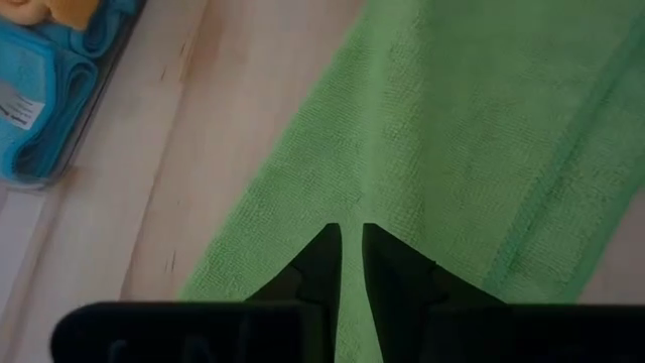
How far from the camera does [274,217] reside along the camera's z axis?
16.7cm

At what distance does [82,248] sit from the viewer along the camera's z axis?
0.206m

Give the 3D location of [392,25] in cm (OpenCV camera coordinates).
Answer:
(3.5, -8.2, 16.8)

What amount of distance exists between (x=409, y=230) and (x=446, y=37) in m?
0.102

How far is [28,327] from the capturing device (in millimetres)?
202

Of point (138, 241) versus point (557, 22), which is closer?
point (557, 22)

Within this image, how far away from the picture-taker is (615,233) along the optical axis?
0.425 ft

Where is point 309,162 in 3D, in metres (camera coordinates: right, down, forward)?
(-0.008, -0.011, 0.167)

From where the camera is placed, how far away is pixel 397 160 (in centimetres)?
14.9

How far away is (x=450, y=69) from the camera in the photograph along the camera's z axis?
0.164 m

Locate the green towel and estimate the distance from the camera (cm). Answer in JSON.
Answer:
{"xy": [352, 214], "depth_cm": 15.4}

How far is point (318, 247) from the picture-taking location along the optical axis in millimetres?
84

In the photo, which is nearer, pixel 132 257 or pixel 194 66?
pixel 132 257

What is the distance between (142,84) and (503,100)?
0.228 metres

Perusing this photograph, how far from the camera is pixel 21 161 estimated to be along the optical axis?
21.2cm

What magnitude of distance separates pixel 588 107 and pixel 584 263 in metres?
0.069

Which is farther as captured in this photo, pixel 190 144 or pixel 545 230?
pixel 190 144

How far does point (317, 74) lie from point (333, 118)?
0.038 m
